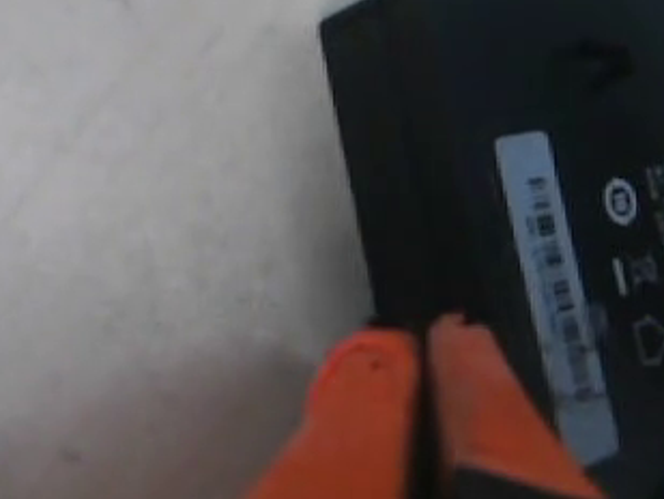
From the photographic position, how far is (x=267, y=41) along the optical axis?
131 mm

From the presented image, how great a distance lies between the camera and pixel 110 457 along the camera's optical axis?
0.116 metres

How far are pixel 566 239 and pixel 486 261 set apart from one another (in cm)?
1.3

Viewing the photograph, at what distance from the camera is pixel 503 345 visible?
11.8cm

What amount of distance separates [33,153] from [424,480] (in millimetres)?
52

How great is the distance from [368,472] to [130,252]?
0.044 metres

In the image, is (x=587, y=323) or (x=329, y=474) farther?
(x=587, y=323)

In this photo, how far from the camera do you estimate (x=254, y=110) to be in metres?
0.129

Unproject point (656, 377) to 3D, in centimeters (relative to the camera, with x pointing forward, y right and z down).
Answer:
(13.0, 4.0, 1.6)

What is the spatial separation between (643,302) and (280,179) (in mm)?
47

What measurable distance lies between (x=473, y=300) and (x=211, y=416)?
0.032 meters

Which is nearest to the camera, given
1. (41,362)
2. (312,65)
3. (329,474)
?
(329,474)

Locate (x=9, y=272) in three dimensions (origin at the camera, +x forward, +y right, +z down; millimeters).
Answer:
(111, -32, 2)

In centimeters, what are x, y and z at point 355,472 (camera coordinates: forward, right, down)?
(8.6, 0.2, 1.7)

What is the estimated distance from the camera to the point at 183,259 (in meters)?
0.122

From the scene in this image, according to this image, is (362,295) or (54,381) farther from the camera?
(362,295)

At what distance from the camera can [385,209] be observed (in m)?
0.129

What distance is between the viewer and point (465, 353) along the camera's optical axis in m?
0.107

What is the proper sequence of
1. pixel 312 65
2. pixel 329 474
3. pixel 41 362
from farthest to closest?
pixel 312 65, pixel 41 362, pixel 329 474

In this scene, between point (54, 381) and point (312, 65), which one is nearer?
point (54, 381)

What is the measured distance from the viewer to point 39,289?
0.113 m

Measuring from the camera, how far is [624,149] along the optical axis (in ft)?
0.433
